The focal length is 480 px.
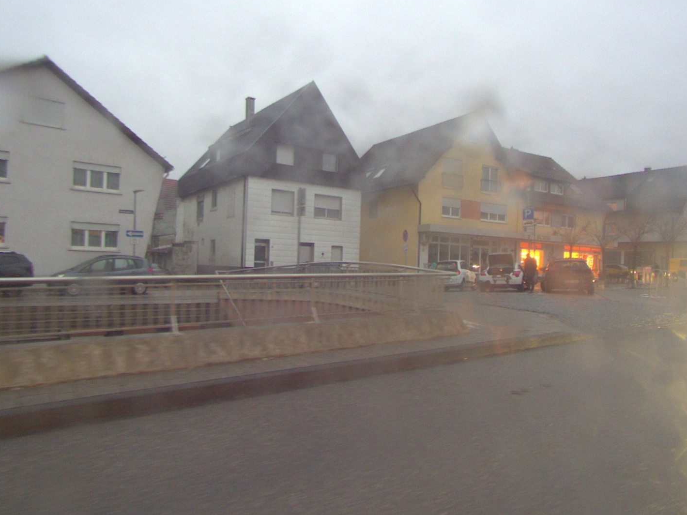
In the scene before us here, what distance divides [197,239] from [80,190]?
13320 mm

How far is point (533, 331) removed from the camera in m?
8.40

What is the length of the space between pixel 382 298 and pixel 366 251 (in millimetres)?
29962

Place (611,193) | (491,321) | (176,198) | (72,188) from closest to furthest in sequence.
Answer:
(491,321), (72,188), (176,198), (611,193)

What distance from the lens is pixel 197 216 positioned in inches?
1386

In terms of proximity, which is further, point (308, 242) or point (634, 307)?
point (308, 242)

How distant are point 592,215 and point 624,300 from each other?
118 feet

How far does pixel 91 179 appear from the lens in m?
22.5

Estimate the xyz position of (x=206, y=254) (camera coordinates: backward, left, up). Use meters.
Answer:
(-33.49, 9.84, 0.23)

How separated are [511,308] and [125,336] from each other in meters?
10.2

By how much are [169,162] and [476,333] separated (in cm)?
2070

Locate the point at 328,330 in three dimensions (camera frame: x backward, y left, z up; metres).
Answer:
(-6.64, 0.22, -0.97)

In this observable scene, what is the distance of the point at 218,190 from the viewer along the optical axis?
31988mm

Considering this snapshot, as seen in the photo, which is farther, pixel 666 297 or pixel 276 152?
pixel 276 152

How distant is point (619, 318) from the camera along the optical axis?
36.4ft

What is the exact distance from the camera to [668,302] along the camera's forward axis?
14482mm

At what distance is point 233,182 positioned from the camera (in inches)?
1175

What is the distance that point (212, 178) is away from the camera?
32.3m

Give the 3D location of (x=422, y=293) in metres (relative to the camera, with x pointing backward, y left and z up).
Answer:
(-8.63, -1.41, -0.62)

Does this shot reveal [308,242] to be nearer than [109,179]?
No

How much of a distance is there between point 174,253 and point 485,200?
2435 cm

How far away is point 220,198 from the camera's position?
31.6m

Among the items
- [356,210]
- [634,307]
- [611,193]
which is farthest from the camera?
[611,193]
